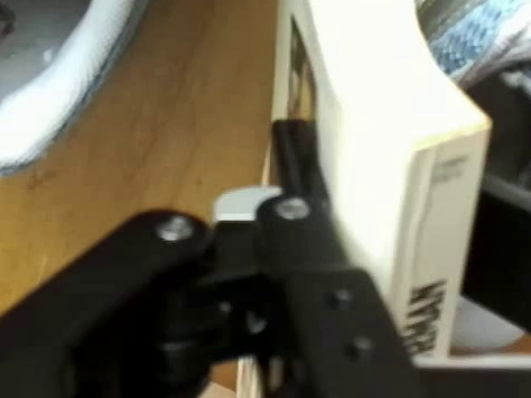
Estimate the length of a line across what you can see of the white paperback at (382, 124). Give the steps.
Real size ≈ 2.5 cm
Opposite edges: (319, 157), (456, 86)
Size in the image = √((456 − 319)² + (157 − 86)²) = 154 px
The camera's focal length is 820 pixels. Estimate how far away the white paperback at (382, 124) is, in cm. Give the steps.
Distance = focal length × real size ÷ size in the image = 820 × 2.5 ÷ 154 = 13.3 cm
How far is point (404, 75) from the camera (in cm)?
12.9
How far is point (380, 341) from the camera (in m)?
0.091
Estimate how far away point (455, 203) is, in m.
0.122
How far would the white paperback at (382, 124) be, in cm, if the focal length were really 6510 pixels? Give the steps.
Distance = focal length × real size ÷ size in the image = 6510 × 2.5 ÷ 154 = 105.7 cm
